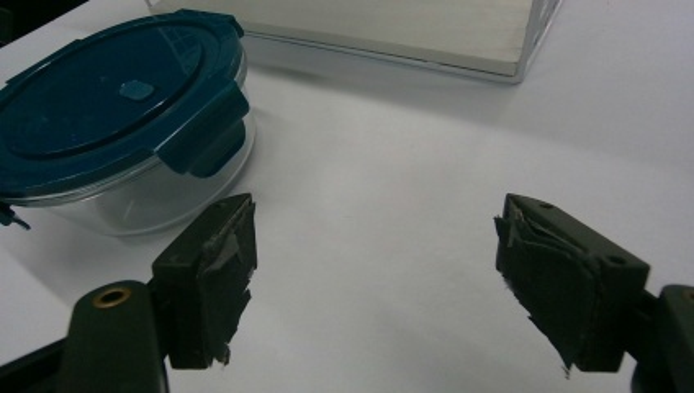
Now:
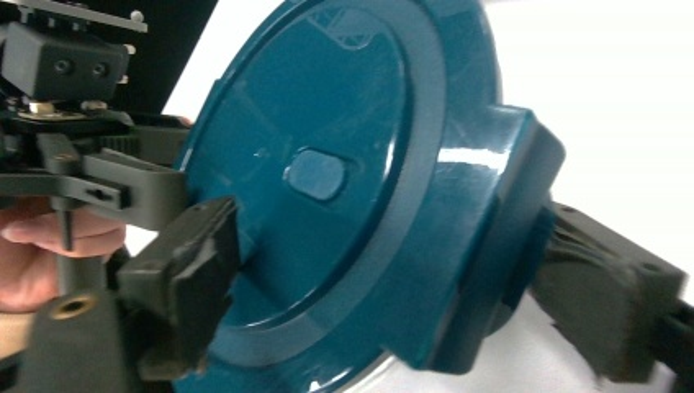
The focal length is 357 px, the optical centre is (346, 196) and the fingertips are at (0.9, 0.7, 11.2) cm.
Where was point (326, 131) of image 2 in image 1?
[149, 75]
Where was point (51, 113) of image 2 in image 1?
out of view
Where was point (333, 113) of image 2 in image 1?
[153, 68]
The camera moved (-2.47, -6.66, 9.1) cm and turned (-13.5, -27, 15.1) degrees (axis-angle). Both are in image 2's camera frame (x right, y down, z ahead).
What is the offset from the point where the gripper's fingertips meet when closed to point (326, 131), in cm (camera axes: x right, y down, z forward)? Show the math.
In image 1: (149, 75)
Lens distortion: small
Without the rotation = (149, 75) rotated by (13.5, 27, -15.1) degrees = (292, 32)
Disparity in y = 32 - 131 = -99 px
Pixels from centre = 32 - 196 = -164 px
Depth = (focal length * move down - pixels from centre * move ahead) / disparity = (357 * (-6.66) - (-164) * 9.1) / (-99) = (-2377.62 - (-1492.4)) / (-99) = -885.22 / (-99) = 8.9 cm
Right of the camera = (x - centre x) * depth / focal length = (326 - 346) * 8.9 / 357 = -0.5 cm
Down from the camera = (y - centre y) * depth / focal length = (131 - 196) * 8.9 / 357 = -1.6 cm
From the fingertips = (right, down, depth) - fingertips = (-0.5, -1.6, 8.9) - (0.9, 0.7, 11.2) = (-1.4, -2.3, -2.3) cm
If I closed now, would that point be between the fingertips? no
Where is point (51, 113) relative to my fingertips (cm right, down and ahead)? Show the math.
In image 1: out of view, so can't triangulate
Depth by eye ≈ 17.9 cm
Right of the camera = (x - centre x) * depth / focal length = (51 - 346) * 17.9 / 357 = -14.8 cm
Down from the camera = (y - centre y) * depth / focal length = (113 - 196) * 17.9 / 357 = -4.2 cm
From the fingertips = (right, down, depth) - fingertips = (-14.8, -4.2, 17.9) - (0.9, 0.7, 11.2) = (-15.7, -4.9, 6.7) cm
If I closed now, would that point be between the fingertips? no
